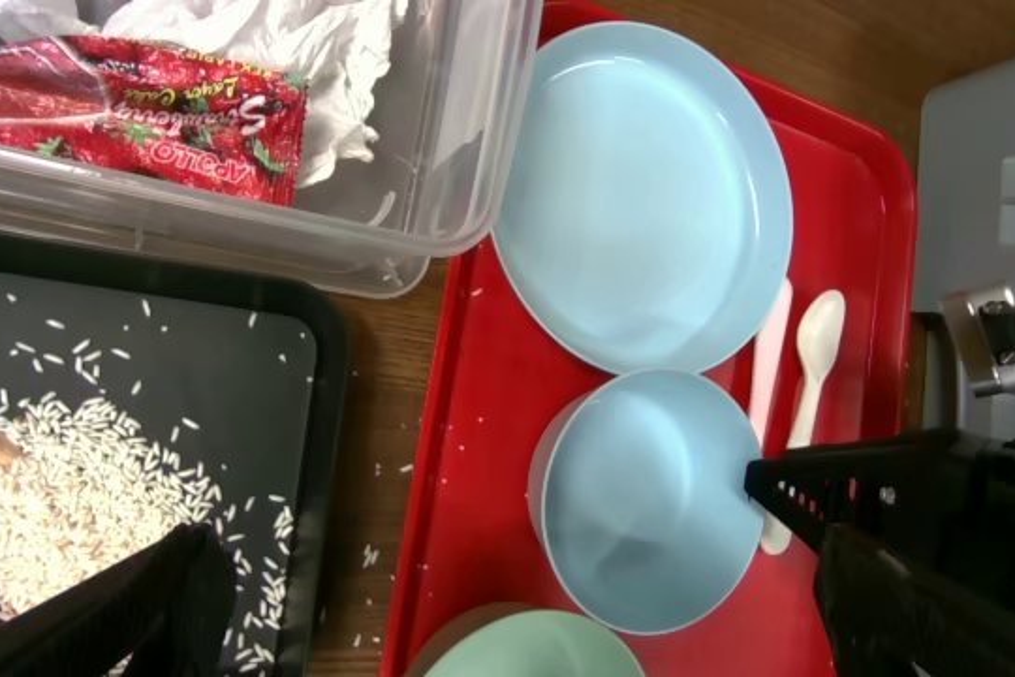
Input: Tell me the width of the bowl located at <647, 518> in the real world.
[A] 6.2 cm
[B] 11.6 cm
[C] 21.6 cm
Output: B
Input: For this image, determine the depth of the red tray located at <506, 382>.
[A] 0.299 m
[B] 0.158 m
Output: A
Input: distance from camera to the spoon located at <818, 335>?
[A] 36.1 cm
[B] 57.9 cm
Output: A
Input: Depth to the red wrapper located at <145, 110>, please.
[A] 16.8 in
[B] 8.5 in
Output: B
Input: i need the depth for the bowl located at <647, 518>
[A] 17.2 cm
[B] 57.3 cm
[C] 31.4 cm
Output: C
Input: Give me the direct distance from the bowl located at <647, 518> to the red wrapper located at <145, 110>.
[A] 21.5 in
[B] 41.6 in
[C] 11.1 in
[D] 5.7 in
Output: C
